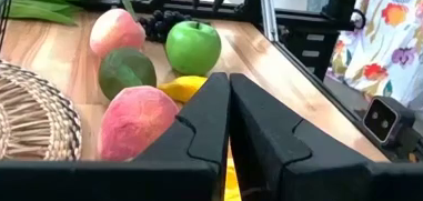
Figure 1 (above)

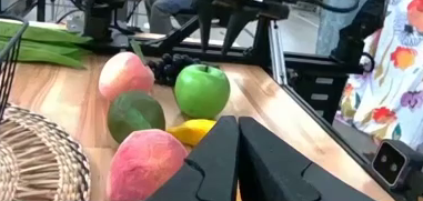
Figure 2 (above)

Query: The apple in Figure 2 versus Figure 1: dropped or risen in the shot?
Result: Dropped.
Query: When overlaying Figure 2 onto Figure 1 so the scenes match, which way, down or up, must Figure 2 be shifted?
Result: Up.
